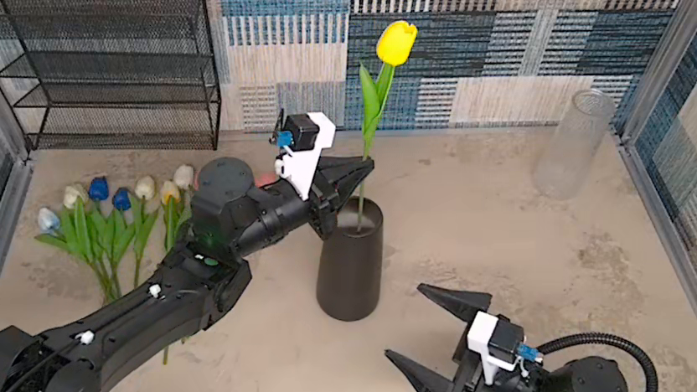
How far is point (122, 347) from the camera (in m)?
0.526
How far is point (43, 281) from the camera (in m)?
1.030
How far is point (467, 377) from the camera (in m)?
0.664
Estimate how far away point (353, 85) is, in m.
1.206
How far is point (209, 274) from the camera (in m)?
0.649
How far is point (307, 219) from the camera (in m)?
0.727
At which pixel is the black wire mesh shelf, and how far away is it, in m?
(87, 64), 1.139 m
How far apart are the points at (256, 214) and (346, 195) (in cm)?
13.2
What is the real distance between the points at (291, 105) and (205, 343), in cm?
50.2
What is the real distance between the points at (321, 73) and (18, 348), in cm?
81.9
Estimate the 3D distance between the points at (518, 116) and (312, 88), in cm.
42.5
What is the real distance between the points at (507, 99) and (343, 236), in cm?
58.9
